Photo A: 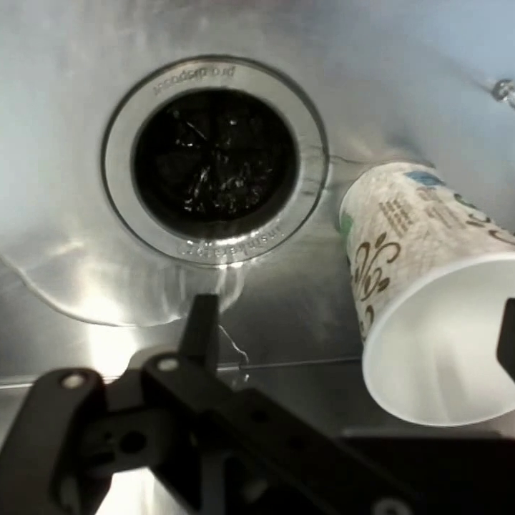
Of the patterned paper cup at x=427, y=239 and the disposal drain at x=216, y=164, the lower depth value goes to the patterned paper cup.
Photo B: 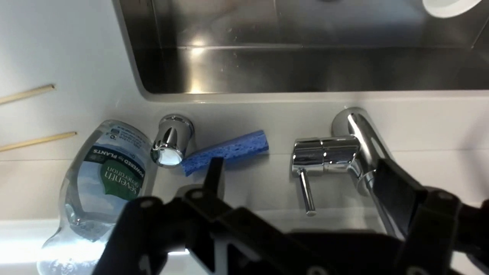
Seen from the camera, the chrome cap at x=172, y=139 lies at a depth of 35.0 centimeters.
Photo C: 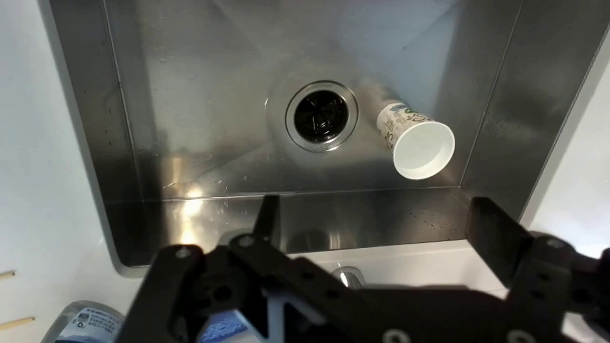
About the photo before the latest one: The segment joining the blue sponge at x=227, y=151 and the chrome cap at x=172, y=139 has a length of 7.1 centimeters.
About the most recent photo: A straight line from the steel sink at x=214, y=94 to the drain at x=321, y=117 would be 17.0 centimeters long.
